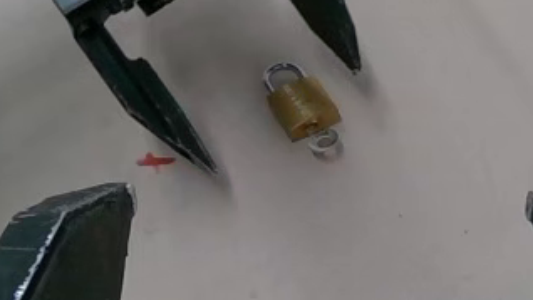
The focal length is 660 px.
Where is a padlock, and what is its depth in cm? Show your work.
Position in the image: (300, 109)
Opposite edges: (281, 124), (327, 93)
Apparent size = sqrt((327 - 281)^2 + (124 - 93)^2) = 55 px
True size: about 2.3 cm
Distance from the camera = focal length * true size / apparent size = 660 * 2.3 / 55 = 27.6 cm
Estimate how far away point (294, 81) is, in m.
0.28
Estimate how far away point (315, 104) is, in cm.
26.9
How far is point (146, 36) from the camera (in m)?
0.31
